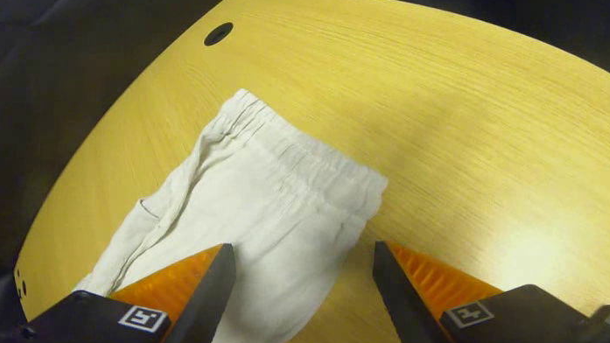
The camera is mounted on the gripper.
What distance separates the surface at column 348, row 252 from the camera? Reply in plain English.
Answer:
The camera's distance to the surface at column 348, row 252 comes out to 15.5 centimetres.
What's the 3D distance the surface at column 306, row 298 to the surface at column 140, row 30? Reply in plain English.
Answer:
The real-world distance between the surface at column 306, row 298 and the surface at column 140, row 30 is approximately 52.7 centimetres.
Along the viewing direction, how far away is the surface at column 306, row 298? Reply in plain English.
Answer:
The surface at column 306, row 298 has a depth from the camera of 15.0 centimetres.
What depth would a depth sensor at the camera report for the surface at column 424, row 140? Reply in plain English.
Answer:
The depth at the surface at column 424, row 140 is 16.5 centimetres.
Please tell me whether the surface at column 522, row 143 or the surface at column 194, row 36 is farther from the camera. Reply in plain English.
Answer:
Of the surface at column 522, row 143 and the surface at column 194, row 36, the one farther from the camera is the surface at column 194, row 36.
distance the surface at column 348, row 252 and the surface at column 522, row 143
Reply in plain English.
Answer:
Straight-line distance, the surface at column 348, row 252 to the surface at column 522, row 143: 12.8 centimetres.
How far off is the surface at column 350, row 72 from whoever took this picture? Reply in plain English.
Answer:
Relative to the camera, the surface at column 350, row 72 sits at a depth of 21.8 centimetres.
